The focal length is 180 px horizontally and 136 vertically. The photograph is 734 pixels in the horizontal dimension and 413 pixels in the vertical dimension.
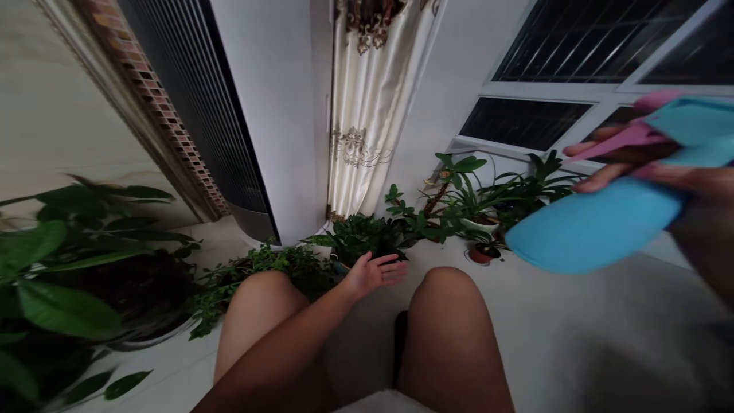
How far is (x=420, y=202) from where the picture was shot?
1.307 metres

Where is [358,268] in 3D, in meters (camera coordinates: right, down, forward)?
(0.000, 0.159, 0.338)

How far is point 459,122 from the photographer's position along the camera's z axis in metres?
0.849

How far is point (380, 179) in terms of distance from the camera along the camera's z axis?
2.491ft

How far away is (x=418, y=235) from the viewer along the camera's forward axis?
672 mm

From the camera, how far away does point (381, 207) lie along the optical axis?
96.3 centimetres

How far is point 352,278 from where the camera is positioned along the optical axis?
0.325 metres

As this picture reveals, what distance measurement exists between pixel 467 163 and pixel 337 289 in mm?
617

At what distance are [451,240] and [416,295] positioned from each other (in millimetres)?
836

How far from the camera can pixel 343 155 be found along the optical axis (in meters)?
0.726

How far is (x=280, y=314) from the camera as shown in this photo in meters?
0.279

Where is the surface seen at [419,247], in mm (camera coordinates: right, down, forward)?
(370, 334, 1075)

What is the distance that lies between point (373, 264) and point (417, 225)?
15.86 inches

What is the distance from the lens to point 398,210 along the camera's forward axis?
82.6cm

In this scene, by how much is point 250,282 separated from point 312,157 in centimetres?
52.4

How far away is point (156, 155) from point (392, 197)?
3.286 feet

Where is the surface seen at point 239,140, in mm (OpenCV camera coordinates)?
(-309, -223, 462)

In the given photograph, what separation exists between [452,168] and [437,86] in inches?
14.35
